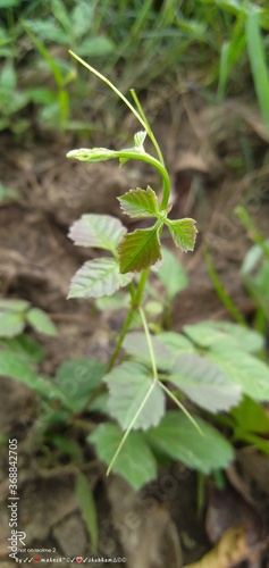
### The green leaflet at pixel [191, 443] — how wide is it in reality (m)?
Around 0.025 metres.

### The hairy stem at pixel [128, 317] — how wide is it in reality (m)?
Around 0.003 metres.

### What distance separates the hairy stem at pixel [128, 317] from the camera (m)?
Around 0.387 metres.

